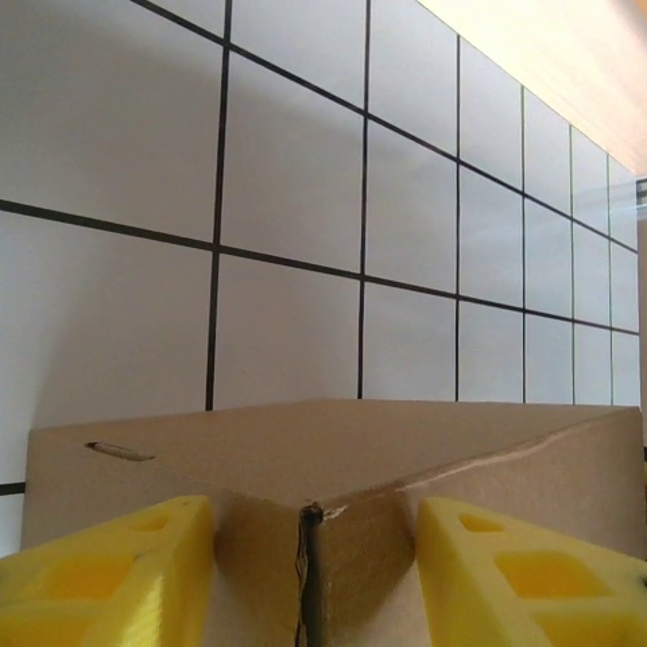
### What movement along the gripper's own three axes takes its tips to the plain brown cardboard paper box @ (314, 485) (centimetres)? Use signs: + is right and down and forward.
0.0, -0.5, 0.3

